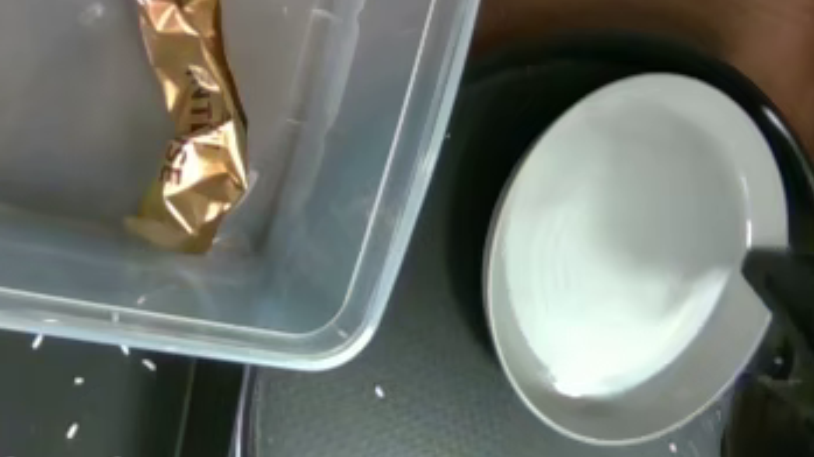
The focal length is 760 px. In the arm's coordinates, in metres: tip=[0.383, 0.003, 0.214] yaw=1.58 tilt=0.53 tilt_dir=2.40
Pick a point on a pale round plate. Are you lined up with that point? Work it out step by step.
Pale round plate: at (644, 197)
Where the gripper would land: (161, 202)
Gap right in the picture: about 0.249 m
Gap up in the picture: about -0.012 m
Picture right, in the arm's axes = (cos(yaw), sin(yaw)) = (cos(1.58), sin(1.58)) = (-0.009, 1.000)
Picture up, in the arm's axes = (-sin(yaw), cos(yaw)) = (-1.000, -0.009)
Move = gap right * picture right + gap up * picture up = 0.249 * (-0.009, 1.000) + (-0.012) * (-1.000, -0.009) = (0.010, 0.249) m
Goal = tip + move = (0.383, 0.003) + (0.010, 0.249) = (0.393, 0.252) m
Length of the move = sqrt(0.010^2 + 0.249^2) = 0.249 m
Lined up (within 0.02 m)? 0.249 >= 0.02, so no
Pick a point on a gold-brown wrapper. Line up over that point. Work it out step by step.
Gold-brown wrapper: at (199, 187)
Where the gripper would land: (161, 202)
Gap right in the picture: about 0.013 m
Gap up in the picture: about 0.006 m
Picture right, in the arm's axes = (cos(yaw), sin(yaw)) = (cos(1.58), sin(1.58)) = (-0.009, 1.000)
Picture up, in the arm's axes = (-sin(yaw), cos(yaw)) = (-1.000, -0.009)
Move = gap right * picture right + gap up * picture up = 0.013 * (-0.009, 1.000) + 0.006 * (-1.000, -0.009) = (-0.006, 0.013) m
Goal = tip + move = (0.383, 0.003) + (-0.006, 0.013) = (0.377, 0.016) m
Length of the move = sqrt((-0.006)^2 + 0.013^2) = 0.014 m
Lined up already (within 0.02 m)? 0.014 < 0.02, so yes
